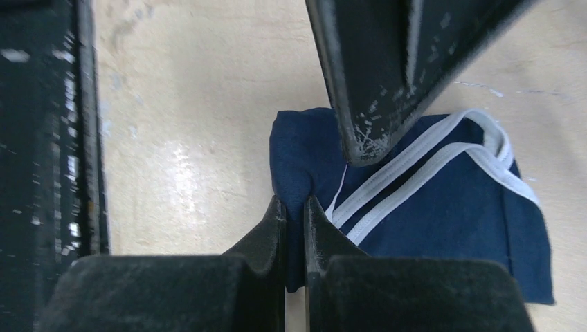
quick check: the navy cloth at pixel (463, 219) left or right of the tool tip Right
